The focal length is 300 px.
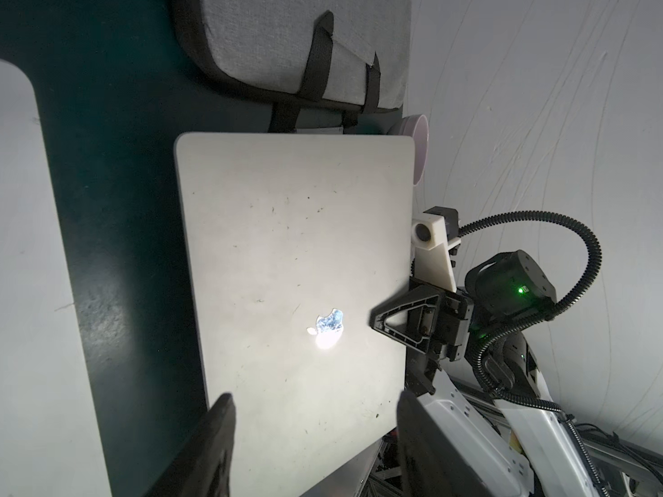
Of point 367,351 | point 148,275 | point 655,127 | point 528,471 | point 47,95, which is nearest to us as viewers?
point 47,95

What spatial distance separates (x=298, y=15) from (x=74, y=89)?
0.598 ft

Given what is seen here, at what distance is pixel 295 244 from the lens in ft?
0.695

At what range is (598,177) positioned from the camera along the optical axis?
1.804 feet

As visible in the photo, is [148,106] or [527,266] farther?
[527,266]

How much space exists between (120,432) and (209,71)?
0.244 meters

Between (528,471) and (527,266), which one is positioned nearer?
(527,266)

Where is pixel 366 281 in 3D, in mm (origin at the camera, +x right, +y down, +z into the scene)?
(30, 26, 265)

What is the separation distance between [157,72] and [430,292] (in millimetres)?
269

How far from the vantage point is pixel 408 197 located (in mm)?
286

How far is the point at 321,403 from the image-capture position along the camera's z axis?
0.251m

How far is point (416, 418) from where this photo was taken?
0.280 feet

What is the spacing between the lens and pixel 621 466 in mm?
641

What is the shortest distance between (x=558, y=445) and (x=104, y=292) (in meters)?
0.472

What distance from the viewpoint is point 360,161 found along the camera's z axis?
240mm

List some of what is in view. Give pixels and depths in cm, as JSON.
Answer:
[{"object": "bag", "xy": [285, 28], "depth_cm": 24.2}]

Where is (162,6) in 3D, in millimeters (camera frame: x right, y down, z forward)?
(-106, -142, 182)

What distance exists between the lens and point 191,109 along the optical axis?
0.688 ft
